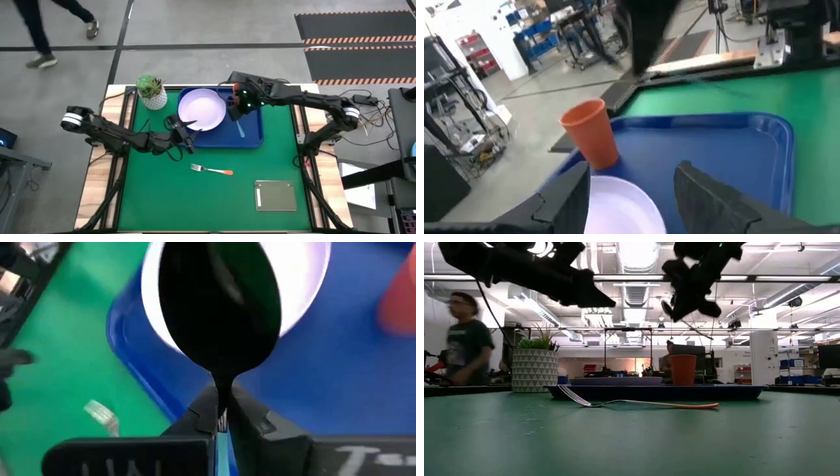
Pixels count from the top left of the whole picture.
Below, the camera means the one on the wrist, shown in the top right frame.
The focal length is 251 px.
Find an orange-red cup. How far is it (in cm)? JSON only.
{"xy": [591, 133], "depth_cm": 41.1}
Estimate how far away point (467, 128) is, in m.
3.446
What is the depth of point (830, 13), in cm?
41.3
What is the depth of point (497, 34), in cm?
500.1
